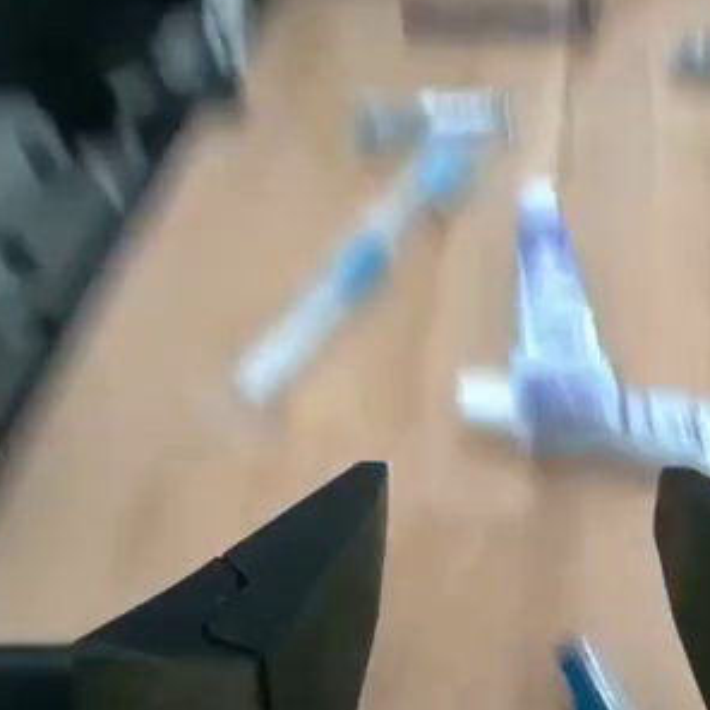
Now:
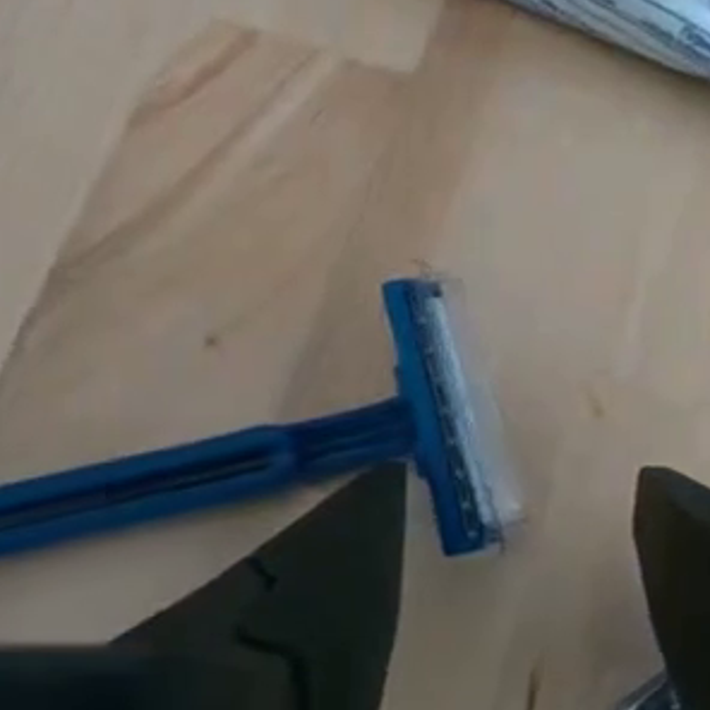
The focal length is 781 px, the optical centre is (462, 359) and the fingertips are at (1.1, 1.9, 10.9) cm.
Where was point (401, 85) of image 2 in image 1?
[526, 528]
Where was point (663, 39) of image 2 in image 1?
[666, 461]
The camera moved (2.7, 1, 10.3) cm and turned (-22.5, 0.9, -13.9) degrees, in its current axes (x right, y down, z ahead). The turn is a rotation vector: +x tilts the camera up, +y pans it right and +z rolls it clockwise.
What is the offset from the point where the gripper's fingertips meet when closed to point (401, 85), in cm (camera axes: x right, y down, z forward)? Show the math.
Same point in image 1: (526, 528)
Lens distortion: small
With the camera's turn undone = (526, 528) rotated by (22.5, -0.9, 13.9) degrees = (508, 229)
Disparity in y = 229 - 85 = 144 px
Pixels from centre = 229 - 359 = -130 px
Depth = (focal length * move down - pixels from centre * move ahead) / disparity = (781 * 1 - (-130) * 10.3) / 144 = (781 - (-1339)) / 144 = 2120 / 144 = 14.7 cm
Right of the camera = (x - centre x) * depth / focal length = (401 - 462) * 14.7 / 781 = -1.1 cm
Down from the camera = (y - centre y) * depth / focal length = (85 - 359) * 14.7 / 781 = -5.2 cm
From the fingertips = (right, down, depth) - fingertips = (-1.1, -5.2, 14.7) - (1.1, 1.9, 10.9) = (-2.2, -7.1, 3.8) cm
Is that point where the fingertips would close? no
